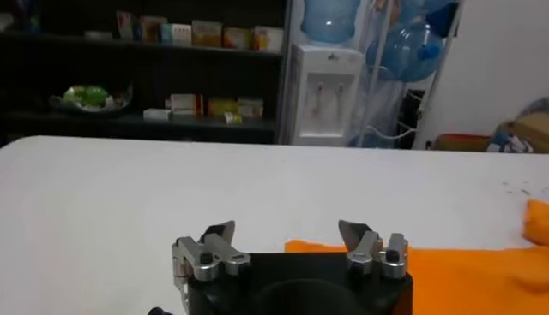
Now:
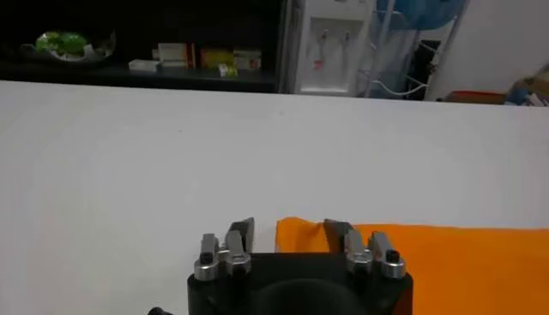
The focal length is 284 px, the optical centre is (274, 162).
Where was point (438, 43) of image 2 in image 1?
[423, 92]
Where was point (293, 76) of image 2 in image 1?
[292, 124]
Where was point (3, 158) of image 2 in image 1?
[76, 199]
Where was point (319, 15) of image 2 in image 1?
[315, 71]
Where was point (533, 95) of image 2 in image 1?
[515, 137]
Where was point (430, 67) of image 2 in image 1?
[417, 113]
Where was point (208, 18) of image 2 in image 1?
[216, 72]
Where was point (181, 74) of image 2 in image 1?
[190, 121]
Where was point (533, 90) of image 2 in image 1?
[514, 133]
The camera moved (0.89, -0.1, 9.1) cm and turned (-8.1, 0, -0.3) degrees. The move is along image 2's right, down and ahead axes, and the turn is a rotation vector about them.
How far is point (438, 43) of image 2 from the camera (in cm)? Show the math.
In image 1: (423, 92)
Lens distortion: small
Without the rotation = (423, 92) rotated by (8.1, 0, 0.3) degrees = (430, 48)
Disparity in x = 430 - 438 = -8 px, too small to triangulate
Depth by eye: about 150.7 cm
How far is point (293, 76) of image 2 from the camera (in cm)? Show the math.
In image 1: (292, 124)
Lens distortion: small
Without the rotation = (292, 124) rotated by (8.1, 0, 0.3) degrees = (293, 82)
Disparity in y = 82 - 76 = 6 px, too small to triangulate
Depth by eye: about 133.5 cm
